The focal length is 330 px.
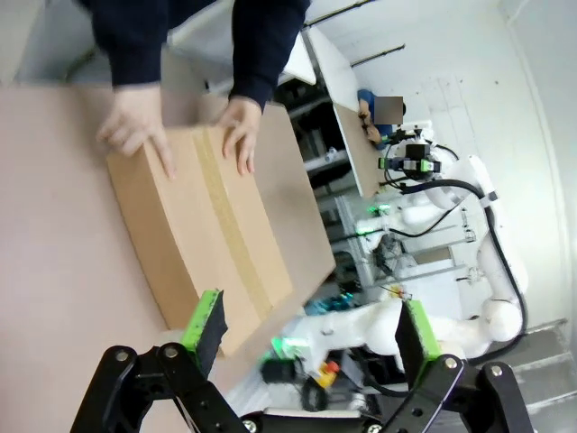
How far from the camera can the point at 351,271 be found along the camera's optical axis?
2124mm

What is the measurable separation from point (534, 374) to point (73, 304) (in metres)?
3.40

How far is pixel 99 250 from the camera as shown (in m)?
0.43

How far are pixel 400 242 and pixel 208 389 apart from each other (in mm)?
3006

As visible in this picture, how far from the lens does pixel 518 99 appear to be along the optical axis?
244.3cm

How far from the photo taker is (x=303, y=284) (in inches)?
36.87

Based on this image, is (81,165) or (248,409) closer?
(81,165)

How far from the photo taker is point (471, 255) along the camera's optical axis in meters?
2.75

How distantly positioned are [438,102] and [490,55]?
760mm

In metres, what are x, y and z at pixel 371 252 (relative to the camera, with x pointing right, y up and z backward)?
(0.527, -0.198, -2.036)

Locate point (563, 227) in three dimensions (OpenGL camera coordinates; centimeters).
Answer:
(274.3, -6.7, -246.2)

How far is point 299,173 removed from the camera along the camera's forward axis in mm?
1092

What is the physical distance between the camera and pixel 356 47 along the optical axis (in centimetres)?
290.3

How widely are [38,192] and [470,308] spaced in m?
3.44

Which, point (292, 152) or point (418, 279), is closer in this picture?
point (292, 152)

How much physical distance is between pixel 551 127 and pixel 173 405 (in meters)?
3.44

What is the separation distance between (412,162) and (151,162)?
58.7 centimetres

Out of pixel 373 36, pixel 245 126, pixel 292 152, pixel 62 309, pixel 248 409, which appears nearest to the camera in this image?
pixel 62 309

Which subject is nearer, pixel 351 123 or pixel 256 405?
pixel 256 405

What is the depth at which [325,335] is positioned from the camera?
95.3cm

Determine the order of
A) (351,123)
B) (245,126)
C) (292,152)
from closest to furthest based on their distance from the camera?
1. (245,126)
2. (292,152)
3. (351,123)

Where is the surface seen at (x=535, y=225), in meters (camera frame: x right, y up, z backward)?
(2.471, -0.049, -2.628)

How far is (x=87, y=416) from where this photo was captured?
6.6cm
